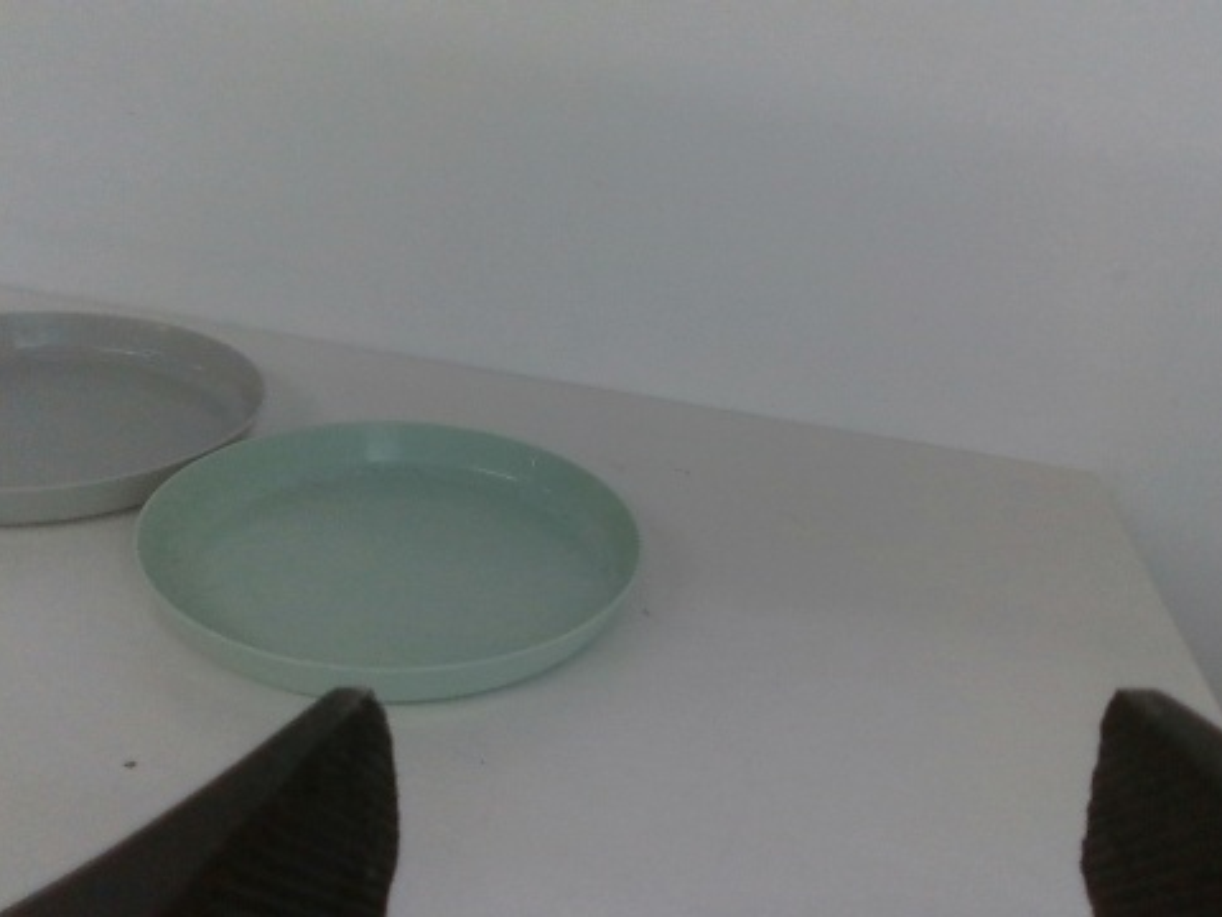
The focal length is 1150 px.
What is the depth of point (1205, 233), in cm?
57.9
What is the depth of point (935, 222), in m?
0.590
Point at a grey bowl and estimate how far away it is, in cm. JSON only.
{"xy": [42, 408], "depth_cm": 53.2}
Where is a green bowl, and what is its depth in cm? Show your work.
Location: (385, 554)
Edges: (141, 561), (637, 561)
Size in pixels = 637 - 141 = 496 px
Physical size ≈ 18.0 cm
Distance = focal length × physical size / size in pixels = 1150 × 18.0 / 496 = 41.7 cm
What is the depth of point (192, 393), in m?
0.569
